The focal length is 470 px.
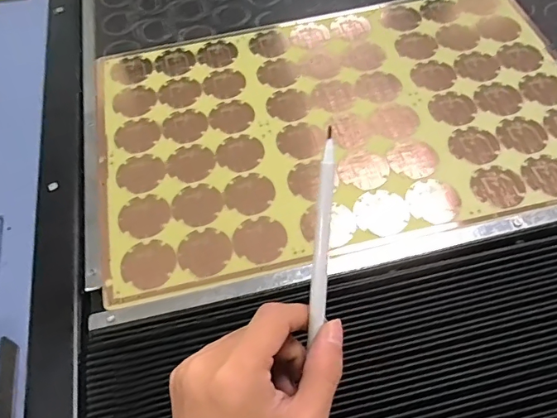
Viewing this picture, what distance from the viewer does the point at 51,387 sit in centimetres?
33.6

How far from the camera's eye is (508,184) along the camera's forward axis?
0.405m

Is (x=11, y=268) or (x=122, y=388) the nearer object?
(x=122, y=388)

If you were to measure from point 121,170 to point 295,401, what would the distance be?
0.286 metres

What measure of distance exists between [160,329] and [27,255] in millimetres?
138

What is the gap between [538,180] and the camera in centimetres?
40.5

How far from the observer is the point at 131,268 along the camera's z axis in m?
0.385

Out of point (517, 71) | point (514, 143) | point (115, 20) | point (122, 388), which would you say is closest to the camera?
point (122, 388)

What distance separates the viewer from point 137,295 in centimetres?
37.0

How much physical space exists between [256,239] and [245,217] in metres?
0.025

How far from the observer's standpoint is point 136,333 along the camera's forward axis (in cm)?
35.8

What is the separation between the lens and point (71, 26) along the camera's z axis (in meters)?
0.569

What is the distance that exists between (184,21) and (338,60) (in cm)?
19.2

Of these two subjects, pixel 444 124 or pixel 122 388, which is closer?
pixel 122 388

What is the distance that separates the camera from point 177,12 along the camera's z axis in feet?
1.856

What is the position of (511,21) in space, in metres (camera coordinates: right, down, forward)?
(0.251, -0.201, 0.512)

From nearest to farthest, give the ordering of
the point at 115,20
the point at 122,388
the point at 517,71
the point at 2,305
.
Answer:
the point at 122,388, the point at 2,305, the point at 517,71, the point at 115,20

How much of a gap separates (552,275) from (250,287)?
0.773 feet

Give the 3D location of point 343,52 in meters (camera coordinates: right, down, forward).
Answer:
(0.070, -0.168, 0.511)

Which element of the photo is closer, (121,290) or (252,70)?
(121,290)

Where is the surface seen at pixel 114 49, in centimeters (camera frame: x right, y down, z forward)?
(-18.6, -18.0, 53.9)

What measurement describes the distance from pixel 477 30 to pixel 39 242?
48.5 cm

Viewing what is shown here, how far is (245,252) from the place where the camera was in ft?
1.270
